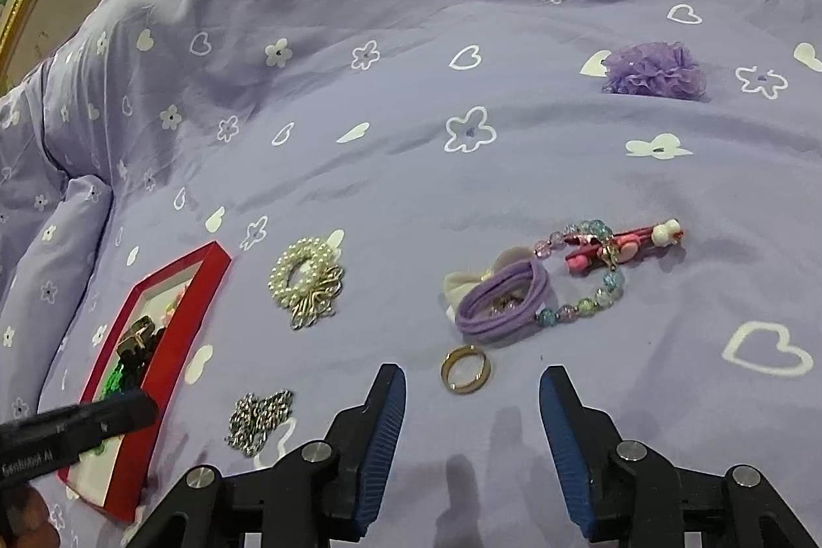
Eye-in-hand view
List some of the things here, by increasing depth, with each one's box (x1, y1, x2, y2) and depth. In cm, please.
red hair clip: [565, 219, 684, 274], 17.8 cm
purple scrunchie: [455, 259, 549, 342], 19.1 cm
colorful bead bracelet: [456, 219, 684, 342], 19.2 cm
silver chain: [225, 389, 293, 458], 21.1 cm
purple scrunchie: [602, 42, 706, 100], 23.6 cm
black hair clip: [117, 315, 165, 389], 29.9 cm

